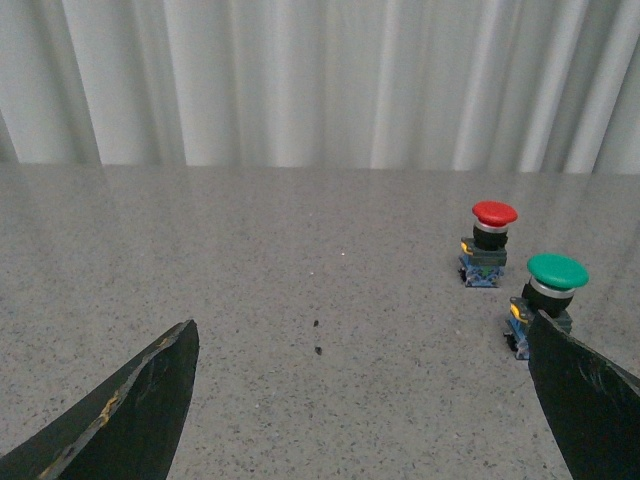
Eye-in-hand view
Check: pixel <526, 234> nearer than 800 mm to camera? Yes.
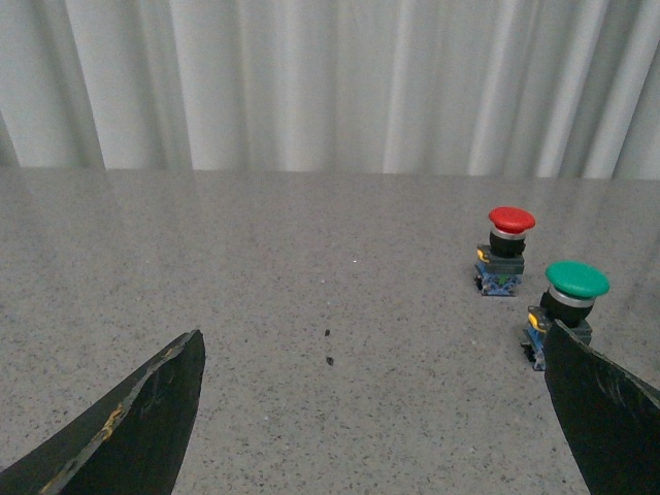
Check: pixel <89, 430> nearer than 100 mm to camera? Yes.
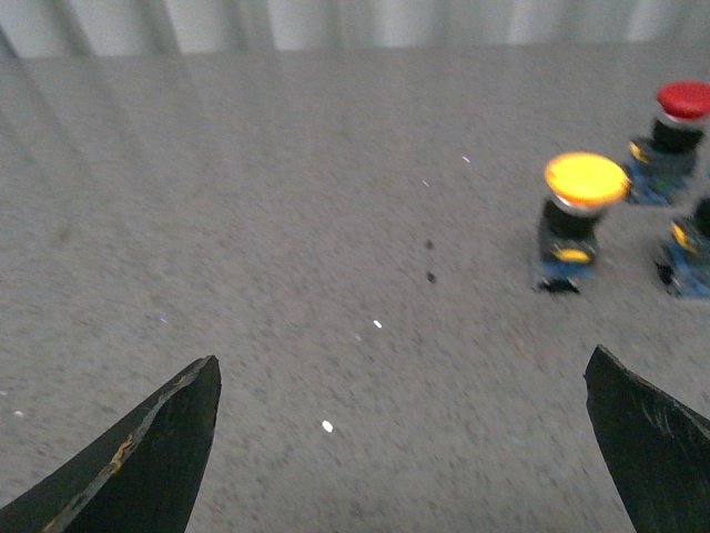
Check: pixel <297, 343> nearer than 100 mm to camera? No.
